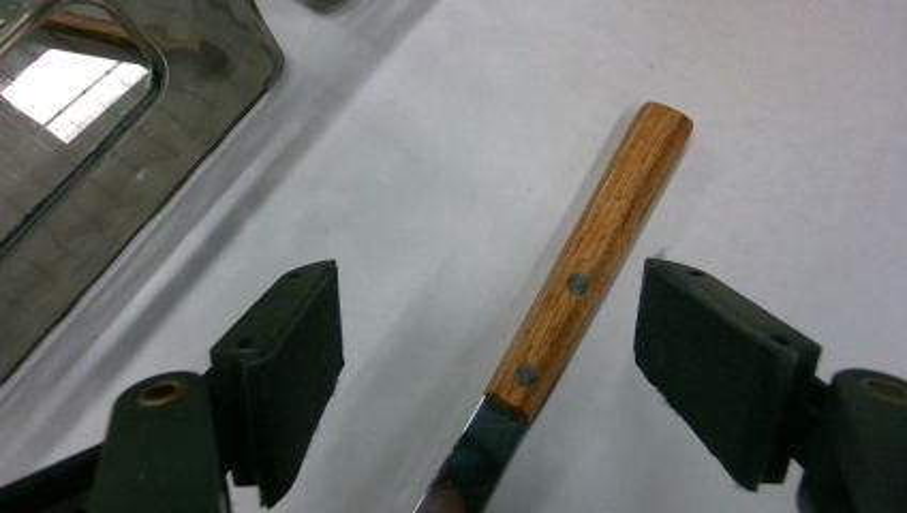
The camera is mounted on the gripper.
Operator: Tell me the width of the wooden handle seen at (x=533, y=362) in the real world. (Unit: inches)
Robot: I'd say 0.6 inches.
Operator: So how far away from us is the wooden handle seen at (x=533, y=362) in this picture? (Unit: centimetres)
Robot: I'd estimate 11.7 centimetres.
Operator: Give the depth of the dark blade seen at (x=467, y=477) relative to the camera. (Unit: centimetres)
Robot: Somewhere near 11.3 centimetres.
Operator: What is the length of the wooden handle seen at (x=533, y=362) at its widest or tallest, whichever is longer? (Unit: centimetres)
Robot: Around 9.6 centimetres, longest side.
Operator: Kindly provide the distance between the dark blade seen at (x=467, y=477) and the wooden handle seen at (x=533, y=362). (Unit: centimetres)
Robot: Approximately 3.2 centimetres.
